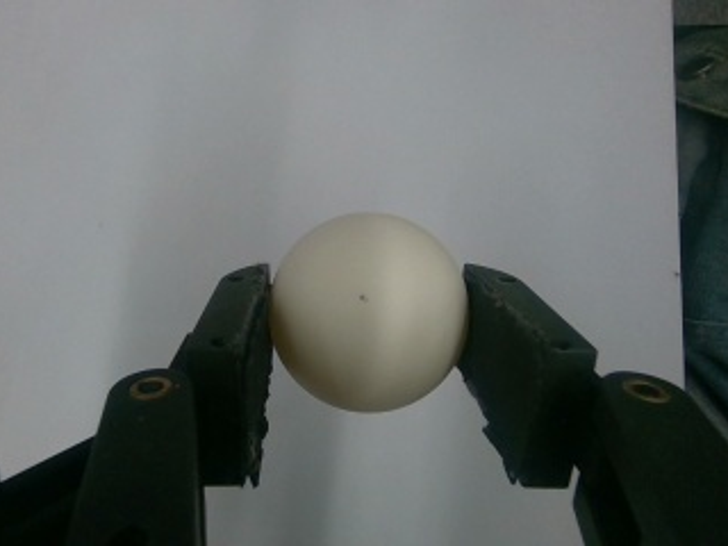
Find the real distance, not the image one, between the ball at pixel 367,312 and the spot at pixel 483,155. (Unit: metres)
0.168
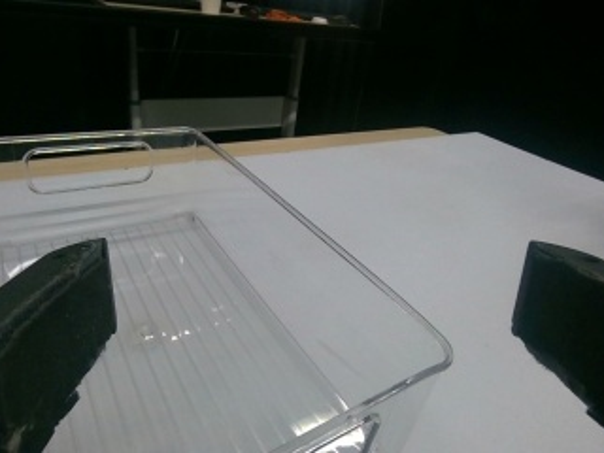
Find the real distance, not the image one, between the bin at pixel 161,284 and the spot at pixel 251,319. (Unit: metres)
0.067
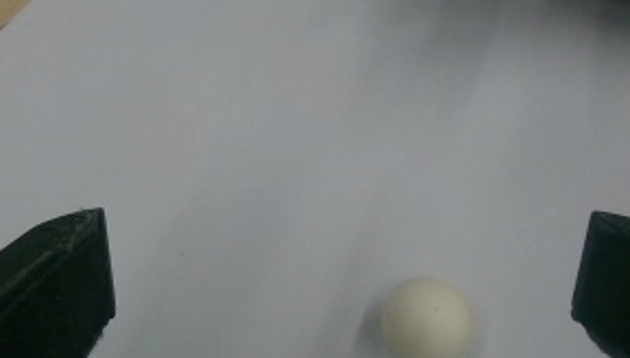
Find the real distance, not the image one, between the ball at pixel 428,319 and the spot at pixel 465,18. (Unit: metres)
0.243
